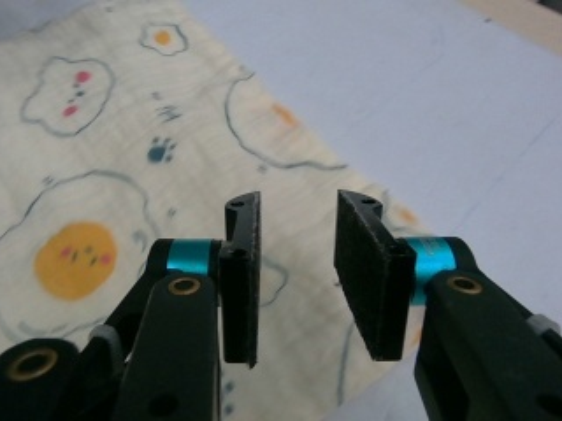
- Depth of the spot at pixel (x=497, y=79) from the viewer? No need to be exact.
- 23 cm
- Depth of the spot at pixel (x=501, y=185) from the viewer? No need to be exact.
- 19 cm
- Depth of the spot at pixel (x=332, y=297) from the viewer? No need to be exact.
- 16 cm
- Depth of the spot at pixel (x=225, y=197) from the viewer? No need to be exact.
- 18 cm
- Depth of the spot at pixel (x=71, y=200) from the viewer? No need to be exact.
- 18 cm
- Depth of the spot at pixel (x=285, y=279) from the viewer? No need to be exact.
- 16 cm
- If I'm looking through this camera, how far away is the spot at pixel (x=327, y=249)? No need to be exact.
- 17 cm
